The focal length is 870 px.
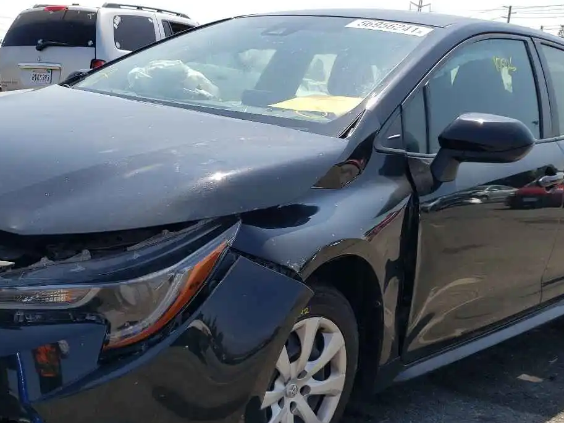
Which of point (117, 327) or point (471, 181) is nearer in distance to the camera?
point (117, 327)

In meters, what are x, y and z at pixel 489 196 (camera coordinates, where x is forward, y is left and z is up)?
(3.51, -0.81, 0.05)

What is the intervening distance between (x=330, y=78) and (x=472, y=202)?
2.35ft

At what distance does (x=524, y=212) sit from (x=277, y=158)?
146 cm

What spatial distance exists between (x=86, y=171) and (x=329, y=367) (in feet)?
3.49

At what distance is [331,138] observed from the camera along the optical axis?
2964 millimetres

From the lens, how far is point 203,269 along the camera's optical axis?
7.62 ft

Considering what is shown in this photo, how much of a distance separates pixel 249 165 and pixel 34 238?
2.26 ft

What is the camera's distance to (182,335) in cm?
224

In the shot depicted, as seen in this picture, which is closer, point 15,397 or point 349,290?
point 15,397

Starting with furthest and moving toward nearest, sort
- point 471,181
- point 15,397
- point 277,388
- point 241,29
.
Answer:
point 241,29, point 471,181, point 277,388, point 15,397

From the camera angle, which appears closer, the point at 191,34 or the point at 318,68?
the point at 318,68

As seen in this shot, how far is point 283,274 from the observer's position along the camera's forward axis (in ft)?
8.27

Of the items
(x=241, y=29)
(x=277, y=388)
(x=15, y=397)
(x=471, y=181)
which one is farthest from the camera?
(x=241, y=29)

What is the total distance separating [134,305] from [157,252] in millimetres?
167

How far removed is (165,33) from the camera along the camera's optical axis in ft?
39.7

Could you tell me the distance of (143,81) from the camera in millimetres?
3689

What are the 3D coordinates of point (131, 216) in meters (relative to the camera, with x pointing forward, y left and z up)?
(2.27, 0.39, -0.01)

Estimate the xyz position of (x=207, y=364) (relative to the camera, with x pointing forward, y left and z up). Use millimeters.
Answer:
(2299, 197, -406)

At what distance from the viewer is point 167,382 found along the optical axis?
7.28 feet

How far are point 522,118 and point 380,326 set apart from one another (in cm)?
137

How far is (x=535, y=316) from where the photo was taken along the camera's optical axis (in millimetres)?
4212

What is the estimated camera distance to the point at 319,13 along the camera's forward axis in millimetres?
3985
